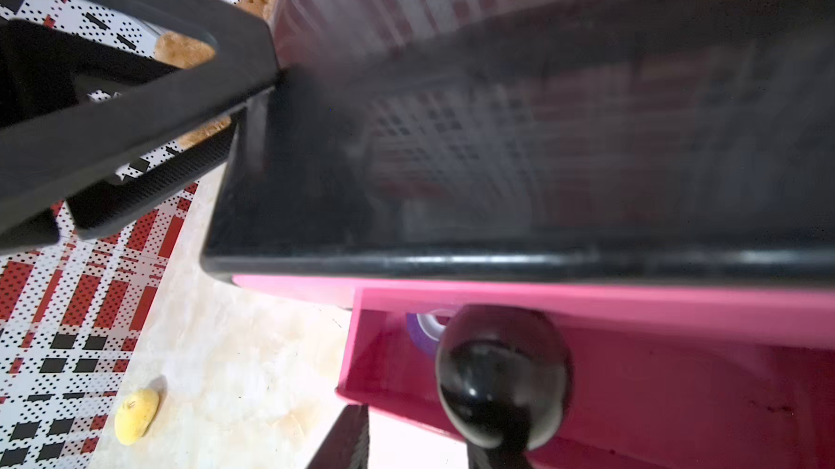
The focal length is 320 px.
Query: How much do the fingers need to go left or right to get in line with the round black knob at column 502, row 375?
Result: Right 0.019 m
